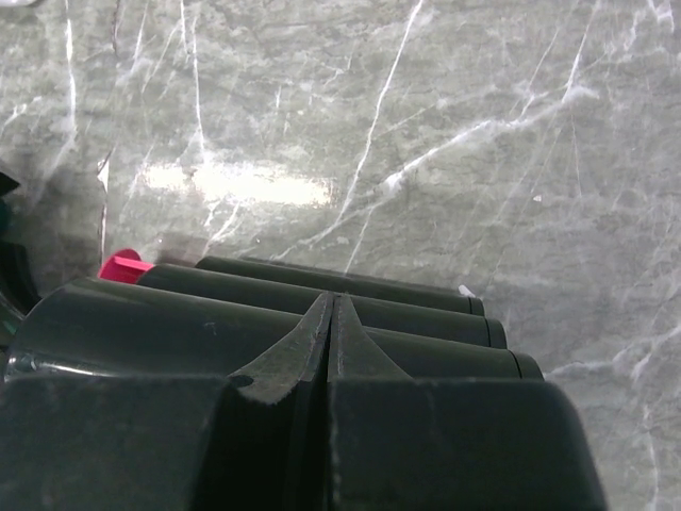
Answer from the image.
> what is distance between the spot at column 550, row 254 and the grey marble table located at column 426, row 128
4.9in
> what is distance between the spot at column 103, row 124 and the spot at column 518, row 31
12.7in
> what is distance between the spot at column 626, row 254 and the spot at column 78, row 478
13.1in
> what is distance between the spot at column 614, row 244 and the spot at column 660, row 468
6.5in
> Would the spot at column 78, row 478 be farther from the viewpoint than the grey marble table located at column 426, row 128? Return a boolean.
false
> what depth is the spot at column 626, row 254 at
11.3in
